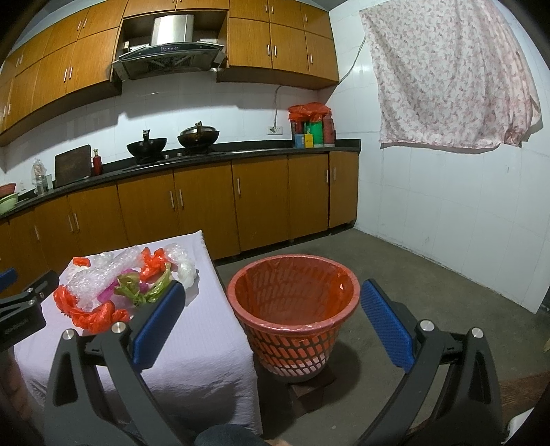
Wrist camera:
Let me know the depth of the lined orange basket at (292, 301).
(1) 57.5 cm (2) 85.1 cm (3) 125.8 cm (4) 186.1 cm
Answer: 1
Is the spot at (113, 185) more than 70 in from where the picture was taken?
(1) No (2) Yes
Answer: 1
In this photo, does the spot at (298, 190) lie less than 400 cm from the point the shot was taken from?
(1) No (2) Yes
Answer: 2
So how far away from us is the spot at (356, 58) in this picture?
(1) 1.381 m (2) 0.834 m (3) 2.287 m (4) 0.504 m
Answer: 1
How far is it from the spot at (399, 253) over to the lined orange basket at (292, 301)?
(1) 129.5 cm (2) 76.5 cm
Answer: 1
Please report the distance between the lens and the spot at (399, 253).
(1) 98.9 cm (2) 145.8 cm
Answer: 2
